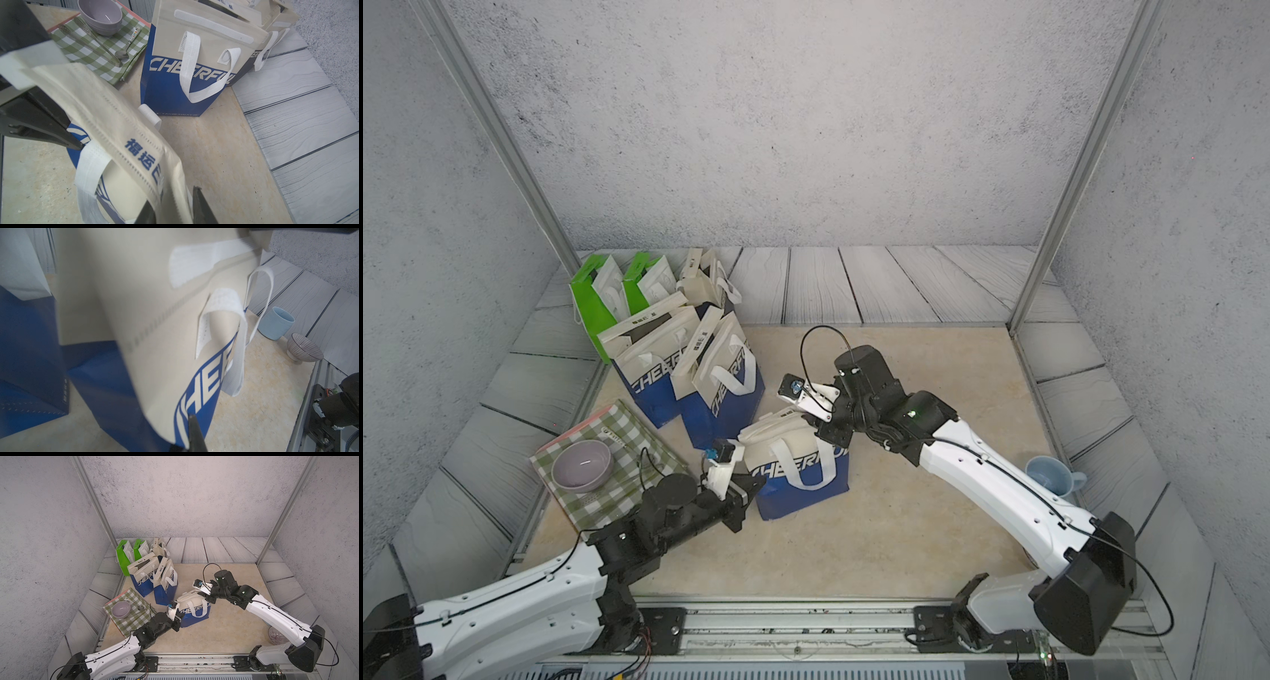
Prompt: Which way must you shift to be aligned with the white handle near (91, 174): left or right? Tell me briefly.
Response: Going by the photo, left.

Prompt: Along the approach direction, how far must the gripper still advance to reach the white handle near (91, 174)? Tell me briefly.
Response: 20 millimeters in the pointing direction.

